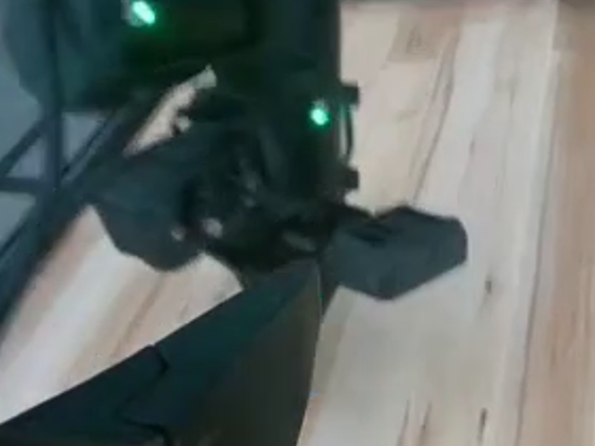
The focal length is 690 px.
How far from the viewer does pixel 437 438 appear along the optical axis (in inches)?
12.70

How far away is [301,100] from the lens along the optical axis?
0.288 metres

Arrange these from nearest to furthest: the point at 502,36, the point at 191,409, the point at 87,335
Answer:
the point at 191,409
the point at 87,335
the point at 502,36

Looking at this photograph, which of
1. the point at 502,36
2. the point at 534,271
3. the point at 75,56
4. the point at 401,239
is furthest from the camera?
the point at 502,36

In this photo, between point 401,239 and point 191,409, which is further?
point 401,239

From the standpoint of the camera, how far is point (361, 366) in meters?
0.364

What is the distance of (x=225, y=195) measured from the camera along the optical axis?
0.279 metres

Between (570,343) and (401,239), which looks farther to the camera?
(570,343)

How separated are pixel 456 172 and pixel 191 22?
0.243 m

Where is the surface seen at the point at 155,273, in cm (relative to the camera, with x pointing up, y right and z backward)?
(-3.1, -8.6, -46.0)

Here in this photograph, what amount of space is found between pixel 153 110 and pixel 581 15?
364mm

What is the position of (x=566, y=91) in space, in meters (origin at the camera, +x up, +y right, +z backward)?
(0.093, 0.191, -0.460)

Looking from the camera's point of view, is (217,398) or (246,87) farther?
(246,87)

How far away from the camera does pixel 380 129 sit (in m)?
0.494

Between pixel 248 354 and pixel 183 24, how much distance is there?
189 mm

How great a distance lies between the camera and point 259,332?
0.080m

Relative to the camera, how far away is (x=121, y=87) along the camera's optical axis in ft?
0.788

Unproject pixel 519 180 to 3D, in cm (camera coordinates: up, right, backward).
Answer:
(2.6, 14.0, -41.6)

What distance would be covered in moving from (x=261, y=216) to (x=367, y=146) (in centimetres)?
20.8

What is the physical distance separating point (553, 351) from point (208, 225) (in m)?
0.181

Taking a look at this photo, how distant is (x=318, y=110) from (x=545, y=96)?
244 mm

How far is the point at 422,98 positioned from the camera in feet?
1.661

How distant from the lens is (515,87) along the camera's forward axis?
1.578 ft
